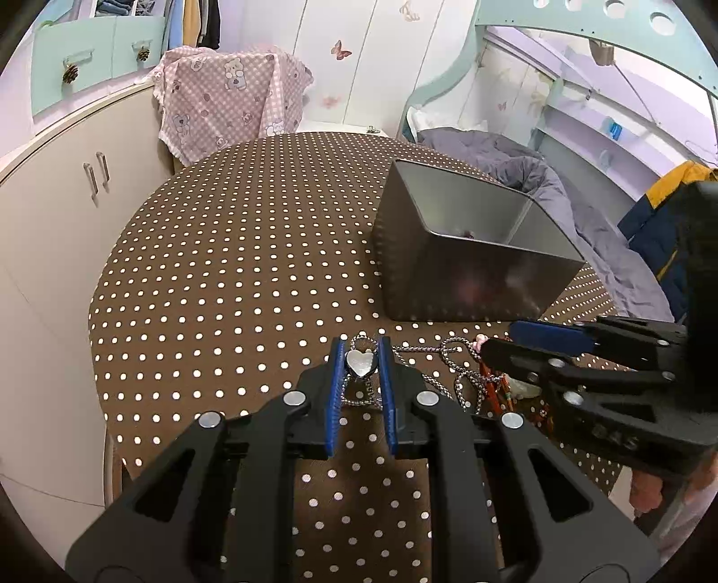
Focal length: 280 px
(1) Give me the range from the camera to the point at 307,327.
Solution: 0.154 m.
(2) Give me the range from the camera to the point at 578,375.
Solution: 0.083 m.
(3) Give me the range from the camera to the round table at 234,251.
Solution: 0.182 m.
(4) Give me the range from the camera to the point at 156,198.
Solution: 0.207 m.
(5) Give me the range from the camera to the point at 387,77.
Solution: 1.396 m.
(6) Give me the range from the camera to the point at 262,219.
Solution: 0.215 m.
